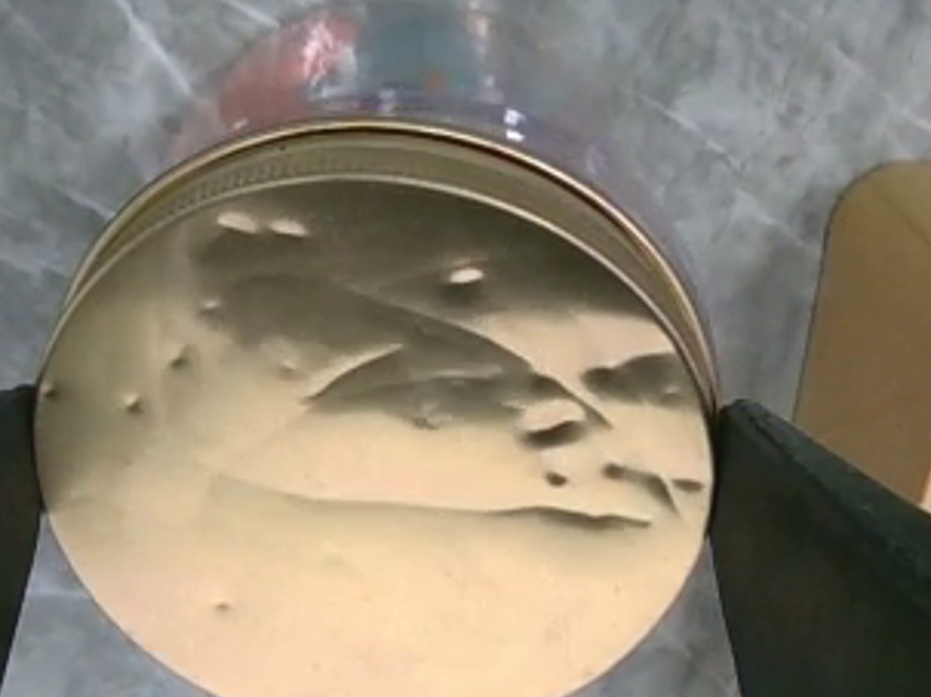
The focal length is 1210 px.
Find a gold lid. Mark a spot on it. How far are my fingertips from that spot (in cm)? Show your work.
Where the fingertips would meet: pixel (371, 425), depth ≈ 14.9 cm
Gold lid: pixel (379, 388), depth ≈ 13.6 cm
Ahead = object depth − fingertip depth = 13.6 − 14.9 = -1.3 cm
Right of the fingertips ≈ 0.1 cm
Down from the fingertips ≈ -0.6 cm
Distance = √(ahead² + right² + down²) = √((-1.3)² + 0.1² + (-0.6)²) = 1.4 cm
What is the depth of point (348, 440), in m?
0.14
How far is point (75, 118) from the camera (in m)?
0.20
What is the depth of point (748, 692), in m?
0.13
